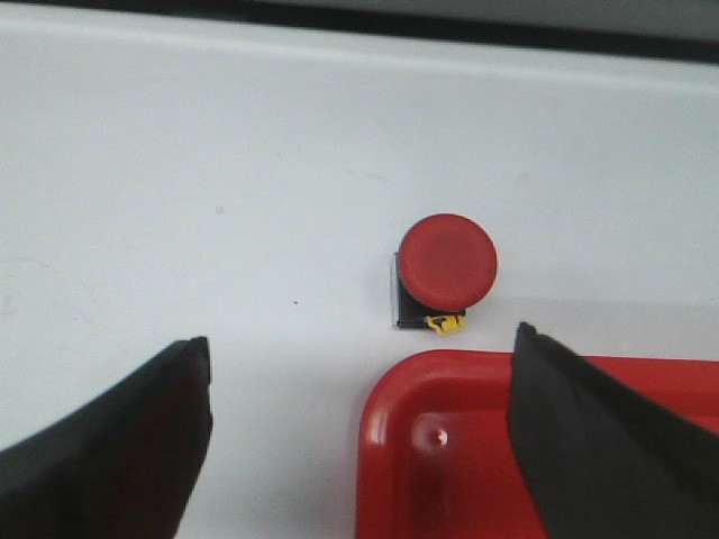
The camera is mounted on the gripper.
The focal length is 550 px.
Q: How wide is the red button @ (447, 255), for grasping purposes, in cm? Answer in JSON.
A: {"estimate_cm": 3.8}
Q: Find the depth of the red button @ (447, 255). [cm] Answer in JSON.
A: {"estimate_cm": 21.3}
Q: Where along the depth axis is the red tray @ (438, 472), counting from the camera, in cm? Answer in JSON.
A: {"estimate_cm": 25.5}
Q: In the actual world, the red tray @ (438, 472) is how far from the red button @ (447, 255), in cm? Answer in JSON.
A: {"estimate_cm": 10.9}
